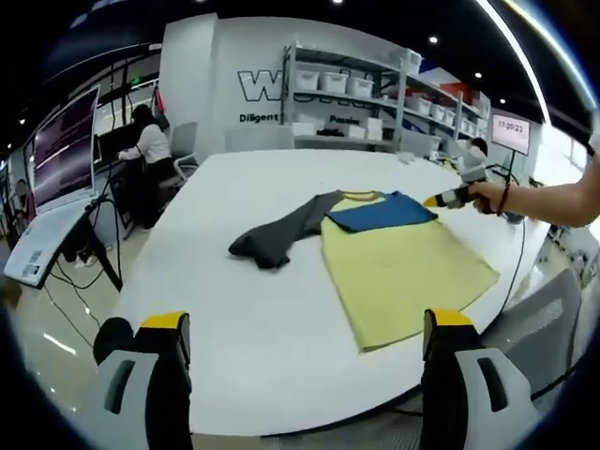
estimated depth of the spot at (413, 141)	2.23 meters
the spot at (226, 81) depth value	1.96 meters
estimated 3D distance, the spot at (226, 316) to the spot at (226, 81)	2.80 meters
